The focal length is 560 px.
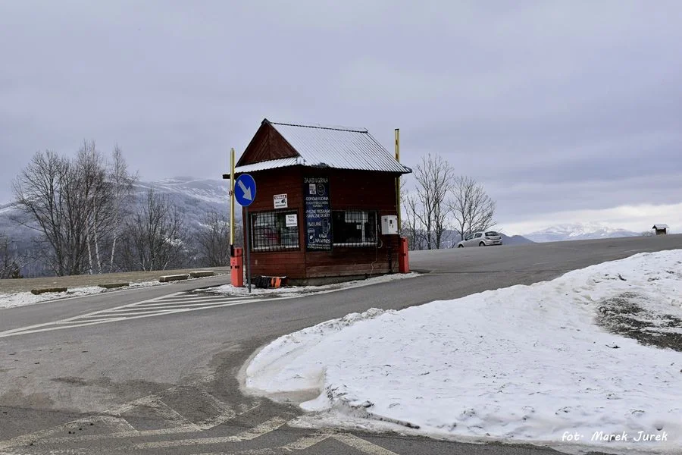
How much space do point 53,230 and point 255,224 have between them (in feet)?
149

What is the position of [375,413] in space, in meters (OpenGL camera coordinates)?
(0.31, -1.69, -5.04)

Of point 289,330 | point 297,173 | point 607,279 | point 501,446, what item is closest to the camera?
point 501,446

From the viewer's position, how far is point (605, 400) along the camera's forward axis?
198 inches

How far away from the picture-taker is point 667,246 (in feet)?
83.8

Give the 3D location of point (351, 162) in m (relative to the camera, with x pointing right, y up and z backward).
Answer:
(0.34, 2.12, -18.20)

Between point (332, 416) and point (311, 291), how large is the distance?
36.1 feet

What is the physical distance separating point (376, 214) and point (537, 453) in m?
14.8

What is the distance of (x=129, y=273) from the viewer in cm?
3309

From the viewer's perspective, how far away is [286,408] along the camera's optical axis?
5668 millimetres

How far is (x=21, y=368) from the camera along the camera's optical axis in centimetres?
764

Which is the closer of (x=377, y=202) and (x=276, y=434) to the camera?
(x=276, y=434)

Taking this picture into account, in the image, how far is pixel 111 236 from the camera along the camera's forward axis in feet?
182

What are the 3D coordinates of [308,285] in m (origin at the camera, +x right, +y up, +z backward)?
(-1.03, -1.81, -17.31)

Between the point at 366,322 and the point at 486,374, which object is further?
the point at 366,322

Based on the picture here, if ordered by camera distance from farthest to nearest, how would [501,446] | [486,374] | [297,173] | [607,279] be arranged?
1. [297,173]
2. [607,279]
3. [486,374]
4. [501,446]

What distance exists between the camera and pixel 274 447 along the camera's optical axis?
4453 mm

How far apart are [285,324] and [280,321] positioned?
0.33m

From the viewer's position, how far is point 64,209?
5644 centimetres

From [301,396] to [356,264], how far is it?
40.0ft

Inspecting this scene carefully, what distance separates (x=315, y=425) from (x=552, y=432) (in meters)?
2.01

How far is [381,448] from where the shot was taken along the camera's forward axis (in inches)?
171

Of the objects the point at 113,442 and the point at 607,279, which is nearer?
the point at 113,442
